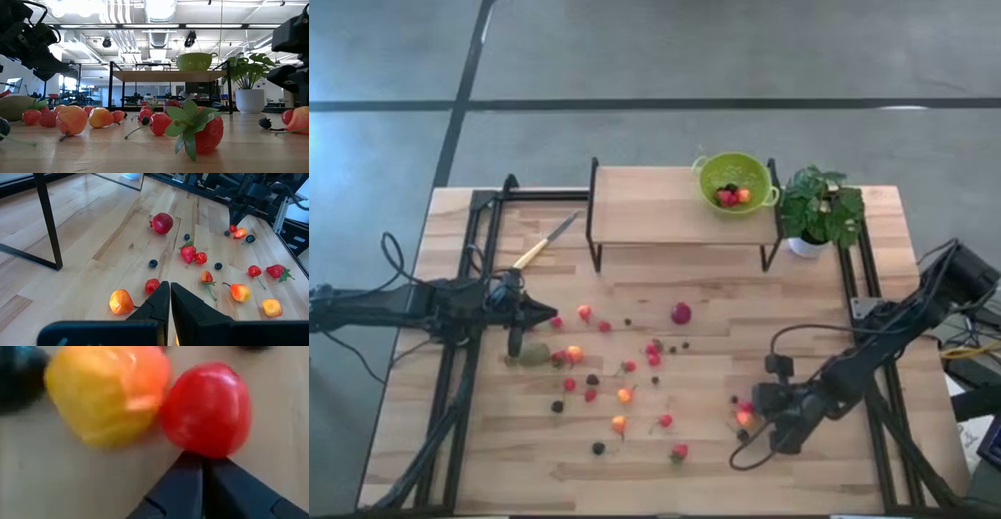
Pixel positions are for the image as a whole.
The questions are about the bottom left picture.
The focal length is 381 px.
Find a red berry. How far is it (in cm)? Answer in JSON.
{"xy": [205, 409], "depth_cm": 9.9}
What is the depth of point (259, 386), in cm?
11.7
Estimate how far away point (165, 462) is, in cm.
11.4
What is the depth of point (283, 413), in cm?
11.6
